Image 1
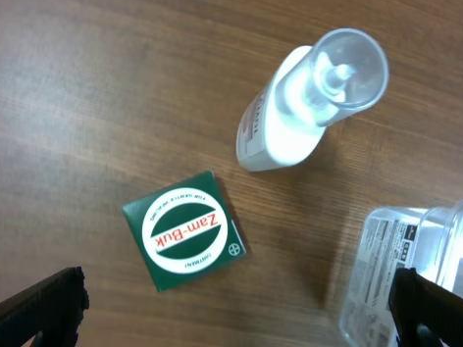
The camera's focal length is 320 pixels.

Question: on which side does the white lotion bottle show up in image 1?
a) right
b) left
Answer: a

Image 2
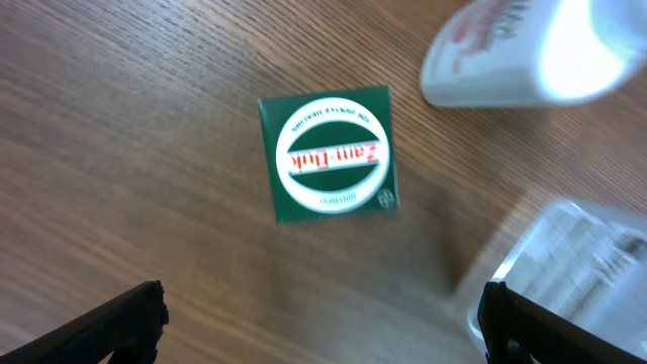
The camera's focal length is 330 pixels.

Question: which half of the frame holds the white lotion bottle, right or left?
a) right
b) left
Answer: a

